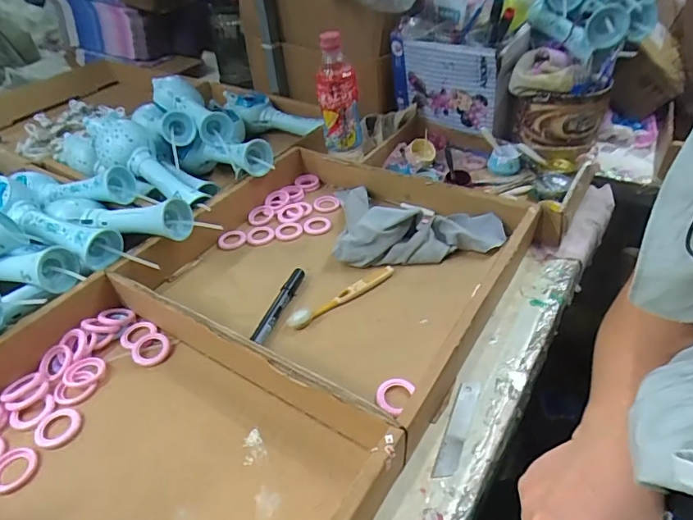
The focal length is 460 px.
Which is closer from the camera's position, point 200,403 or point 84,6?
point 200,403

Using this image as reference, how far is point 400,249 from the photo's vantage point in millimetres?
547

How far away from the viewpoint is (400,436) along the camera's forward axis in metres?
0.332

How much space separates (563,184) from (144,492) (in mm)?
610

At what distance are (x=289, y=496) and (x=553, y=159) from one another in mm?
591

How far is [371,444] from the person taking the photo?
377 mm

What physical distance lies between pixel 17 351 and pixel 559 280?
0.574m

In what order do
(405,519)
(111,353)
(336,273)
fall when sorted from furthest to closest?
(336,273) > (111,353) > (405,519)

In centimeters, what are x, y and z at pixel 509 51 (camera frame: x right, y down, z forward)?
(23.2, -29.7, 65.4)

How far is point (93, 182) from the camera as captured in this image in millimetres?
590

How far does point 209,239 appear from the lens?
60.6 cm

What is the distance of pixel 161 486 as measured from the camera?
1.188 feet

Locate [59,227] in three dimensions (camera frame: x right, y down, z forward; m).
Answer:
(-0.324, -0.037, 0.520)

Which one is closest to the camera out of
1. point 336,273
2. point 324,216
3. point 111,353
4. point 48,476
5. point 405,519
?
point 405,519

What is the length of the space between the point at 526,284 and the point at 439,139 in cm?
33.7

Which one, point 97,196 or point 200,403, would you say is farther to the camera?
point 97,196

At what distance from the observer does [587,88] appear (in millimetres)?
643

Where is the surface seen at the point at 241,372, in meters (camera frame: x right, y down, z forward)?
(-0.101, 0.109, 0.443)

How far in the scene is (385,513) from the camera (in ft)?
1.133

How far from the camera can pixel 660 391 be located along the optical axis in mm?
269

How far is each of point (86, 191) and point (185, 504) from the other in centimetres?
42.5

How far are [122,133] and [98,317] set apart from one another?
0.907 ft

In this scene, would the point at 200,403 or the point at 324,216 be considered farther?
the point at 324,216
